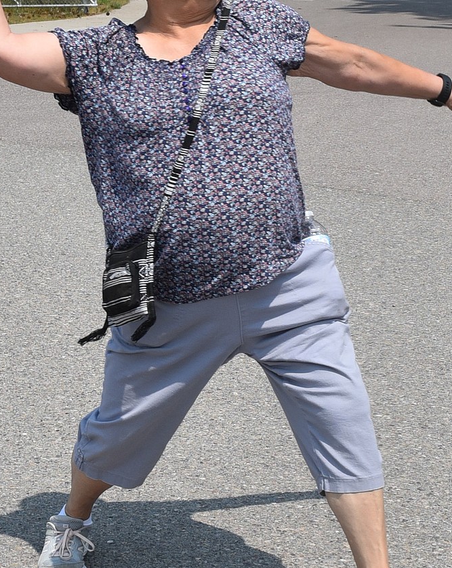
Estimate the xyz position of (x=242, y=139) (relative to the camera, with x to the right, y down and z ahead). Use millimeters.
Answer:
(37, -331, 2965)

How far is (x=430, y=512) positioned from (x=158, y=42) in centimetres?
165

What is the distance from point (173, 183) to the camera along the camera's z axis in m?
2.95

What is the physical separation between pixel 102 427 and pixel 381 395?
1839 millimetres

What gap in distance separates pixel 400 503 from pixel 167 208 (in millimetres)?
1408

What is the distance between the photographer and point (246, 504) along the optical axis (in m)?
3.90

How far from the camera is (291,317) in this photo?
3.05 m

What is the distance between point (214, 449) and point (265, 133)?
1.63m

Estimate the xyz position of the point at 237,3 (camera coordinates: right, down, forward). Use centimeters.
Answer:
(3, -69, 314)

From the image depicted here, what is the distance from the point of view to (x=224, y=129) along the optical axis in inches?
116

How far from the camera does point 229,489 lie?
13.2ft

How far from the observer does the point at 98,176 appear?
3088mm

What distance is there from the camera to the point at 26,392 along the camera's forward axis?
4.88 metres

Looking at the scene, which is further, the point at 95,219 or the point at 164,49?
the point at 95,219

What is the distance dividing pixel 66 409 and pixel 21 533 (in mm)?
1019

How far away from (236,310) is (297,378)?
22cm

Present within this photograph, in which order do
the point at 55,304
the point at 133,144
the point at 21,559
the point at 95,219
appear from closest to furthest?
the point at 133,144, the point at 21,559, the point at 55,304, the point at 95,219

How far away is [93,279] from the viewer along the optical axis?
644 cm

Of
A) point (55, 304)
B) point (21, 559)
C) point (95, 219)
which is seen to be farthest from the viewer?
point (95, 219)

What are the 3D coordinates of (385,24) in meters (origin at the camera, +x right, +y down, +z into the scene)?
(2.62, -4.26, 21.20)

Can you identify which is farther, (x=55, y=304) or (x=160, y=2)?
(x=55, y=304)

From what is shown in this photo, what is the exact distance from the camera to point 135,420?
10.4 ft

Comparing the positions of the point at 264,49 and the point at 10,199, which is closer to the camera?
the point at 264,49
